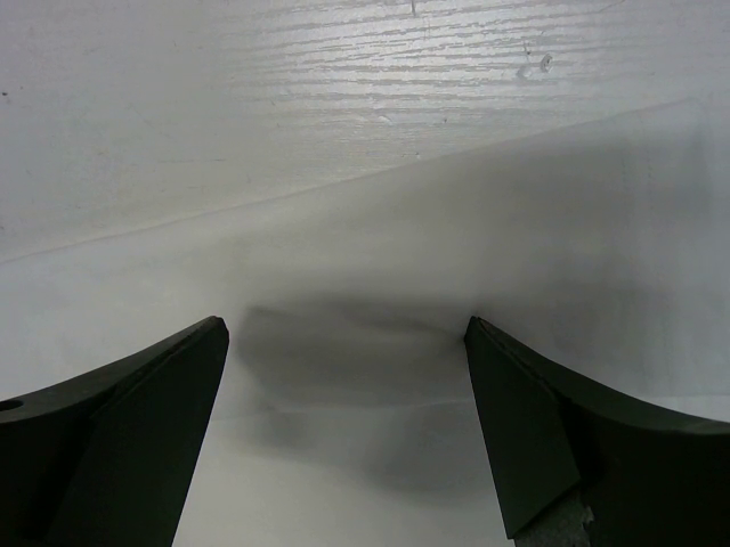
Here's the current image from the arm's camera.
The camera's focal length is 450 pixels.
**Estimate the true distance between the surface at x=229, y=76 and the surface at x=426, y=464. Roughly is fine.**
15 cm.

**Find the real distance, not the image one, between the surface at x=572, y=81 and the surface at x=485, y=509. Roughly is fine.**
15 cm.

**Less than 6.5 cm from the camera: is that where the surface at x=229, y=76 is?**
No.

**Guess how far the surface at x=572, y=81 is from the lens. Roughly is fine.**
12 cm.

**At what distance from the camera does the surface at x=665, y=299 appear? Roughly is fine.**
13 cm.

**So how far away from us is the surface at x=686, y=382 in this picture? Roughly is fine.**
14 cm.

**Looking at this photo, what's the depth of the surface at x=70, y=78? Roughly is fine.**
15 cm.

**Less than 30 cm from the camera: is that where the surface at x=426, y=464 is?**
Yes.

